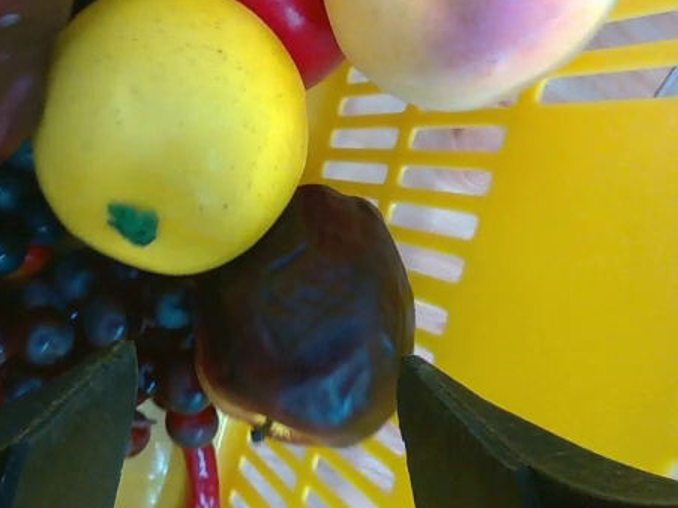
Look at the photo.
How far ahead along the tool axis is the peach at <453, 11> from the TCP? Around 4.6cm
